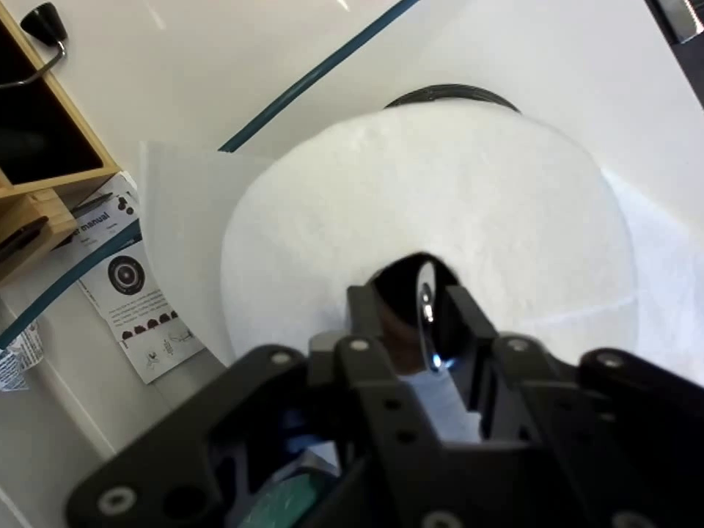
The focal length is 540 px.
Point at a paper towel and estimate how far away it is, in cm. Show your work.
Pixel: (452, 180)
Endpoints: (228, 224), (627, 234)
Span in pixels = √((627 − 228)² + (234 − 224)²) = 399 px
Physical span ≈ 13.5 cm
Distance = focal length × physical span / span in pixels = 540 × 13.5 / 399 = 18.3 cm
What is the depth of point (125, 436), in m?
0.557
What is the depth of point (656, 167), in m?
0.446
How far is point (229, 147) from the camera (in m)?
0.396
